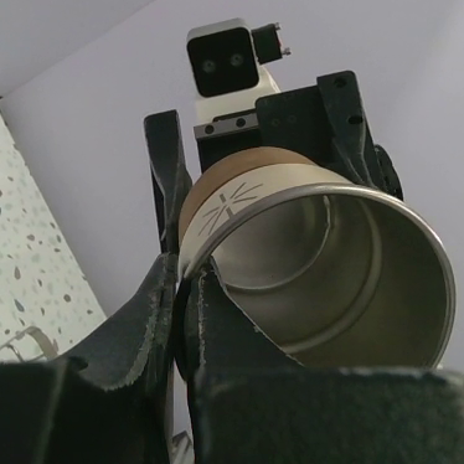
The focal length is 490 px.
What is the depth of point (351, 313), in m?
0.17
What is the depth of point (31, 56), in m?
0.86
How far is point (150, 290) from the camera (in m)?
0.11
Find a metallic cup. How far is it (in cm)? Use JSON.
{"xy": [339, 272], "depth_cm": 18.2}
